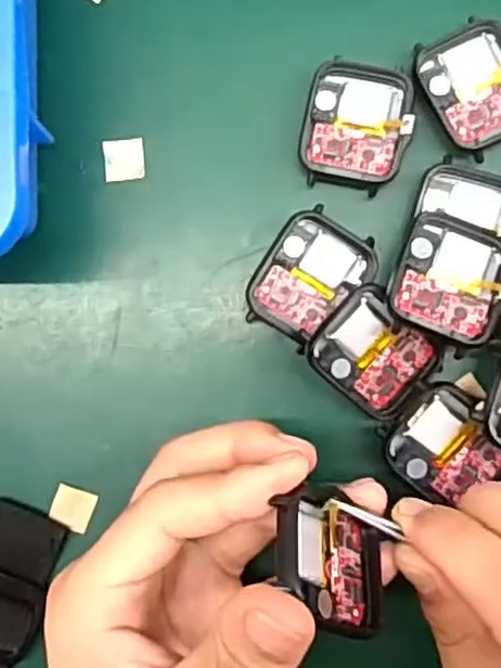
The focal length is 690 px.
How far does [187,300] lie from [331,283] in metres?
0.055

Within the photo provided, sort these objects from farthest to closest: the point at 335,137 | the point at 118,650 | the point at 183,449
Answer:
1. the point at 335,137
2. the point at 183,449
3. the point at 118,650

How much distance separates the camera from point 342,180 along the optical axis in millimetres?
258

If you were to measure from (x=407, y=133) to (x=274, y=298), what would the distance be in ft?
0.251

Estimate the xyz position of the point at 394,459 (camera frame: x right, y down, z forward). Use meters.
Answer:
(0.050, 0.043, 0.251)

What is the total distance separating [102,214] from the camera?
0.878 feet

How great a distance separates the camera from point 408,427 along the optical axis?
0.828 ft

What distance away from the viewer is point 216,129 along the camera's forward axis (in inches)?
10.50

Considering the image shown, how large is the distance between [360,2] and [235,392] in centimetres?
15.7

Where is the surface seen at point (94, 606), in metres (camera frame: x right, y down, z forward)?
(-0.045, 0.077, 0.202)

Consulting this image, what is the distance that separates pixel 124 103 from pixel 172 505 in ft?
0.518

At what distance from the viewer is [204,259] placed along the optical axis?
263 millimetres

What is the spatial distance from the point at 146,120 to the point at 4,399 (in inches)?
4.80

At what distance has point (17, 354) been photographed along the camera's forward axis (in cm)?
26.7

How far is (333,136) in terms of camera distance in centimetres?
25.5

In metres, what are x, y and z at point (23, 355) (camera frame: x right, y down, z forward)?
(-0.088, 0.008, 0.266)

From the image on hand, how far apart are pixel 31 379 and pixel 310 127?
0.143 meters

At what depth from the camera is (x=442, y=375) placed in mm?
260

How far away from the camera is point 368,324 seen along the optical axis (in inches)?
9.85

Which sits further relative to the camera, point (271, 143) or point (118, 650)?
point (271, 143)

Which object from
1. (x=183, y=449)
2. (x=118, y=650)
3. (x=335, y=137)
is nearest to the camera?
(x=118, y=650)

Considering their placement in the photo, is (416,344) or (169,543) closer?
(169,543)
